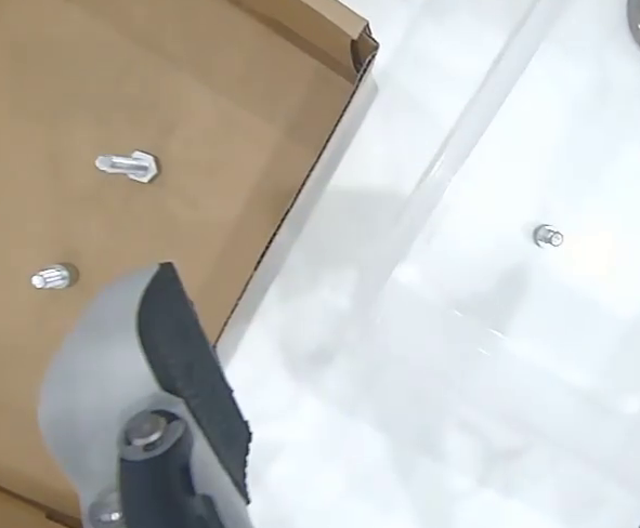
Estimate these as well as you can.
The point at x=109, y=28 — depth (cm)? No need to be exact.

Approximately 27 centimeters.

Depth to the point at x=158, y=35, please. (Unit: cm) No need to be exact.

Approximately 27 centimeters.

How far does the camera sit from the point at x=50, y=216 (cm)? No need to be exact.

Approximately 29 centimeters.

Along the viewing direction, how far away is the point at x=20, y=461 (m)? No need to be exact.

Approximately 0.31 meters.

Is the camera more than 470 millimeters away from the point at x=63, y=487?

No.

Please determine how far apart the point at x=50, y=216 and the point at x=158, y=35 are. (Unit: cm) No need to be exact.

Approximately 10 centimeters.

